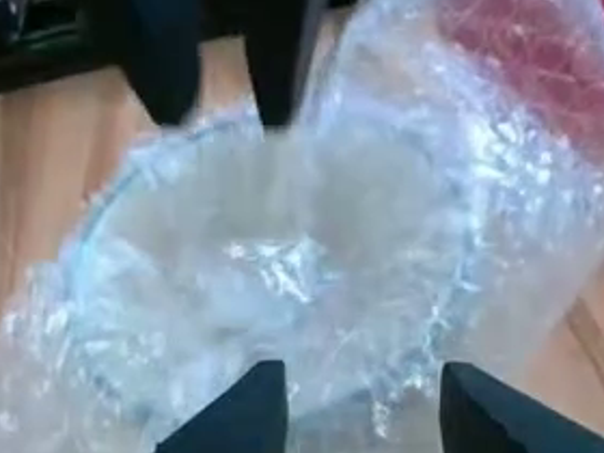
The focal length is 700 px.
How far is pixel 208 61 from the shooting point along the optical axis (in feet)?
1.268

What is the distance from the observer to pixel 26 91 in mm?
405

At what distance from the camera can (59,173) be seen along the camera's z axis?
1.142ft

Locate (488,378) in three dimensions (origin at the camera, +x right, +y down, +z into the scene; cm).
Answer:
(2.6, 2.1, 9.6)

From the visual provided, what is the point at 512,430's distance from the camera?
0.256 feet

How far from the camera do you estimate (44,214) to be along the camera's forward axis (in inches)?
12.97

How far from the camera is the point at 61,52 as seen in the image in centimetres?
39.8

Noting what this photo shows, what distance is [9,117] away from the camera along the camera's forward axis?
1.281 ft

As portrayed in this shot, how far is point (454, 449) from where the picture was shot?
0.095m

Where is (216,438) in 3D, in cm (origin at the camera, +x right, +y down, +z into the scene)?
(-0.9, 2.3, 7.5)

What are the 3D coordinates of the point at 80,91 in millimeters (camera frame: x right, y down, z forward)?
(-123, -74, 394)

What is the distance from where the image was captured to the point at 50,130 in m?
0.375
